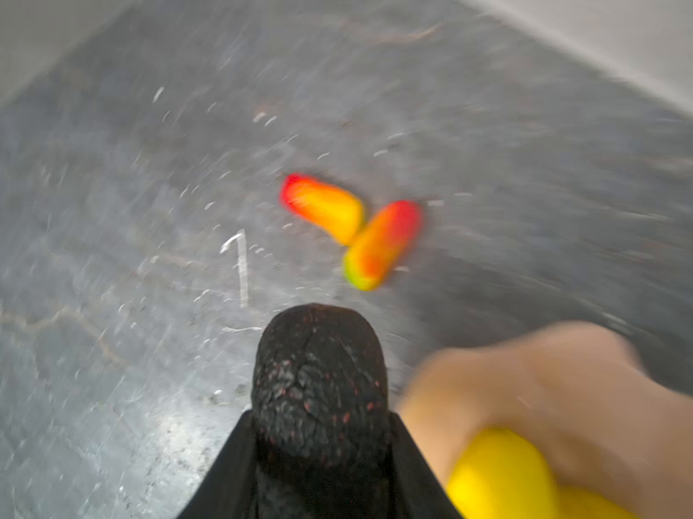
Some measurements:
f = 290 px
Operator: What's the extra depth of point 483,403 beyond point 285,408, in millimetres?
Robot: Around 136 mm.
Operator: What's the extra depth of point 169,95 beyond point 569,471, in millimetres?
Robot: Around 111 mm.
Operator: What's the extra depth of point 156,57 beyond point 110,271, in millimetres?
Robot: Around 75 mm.
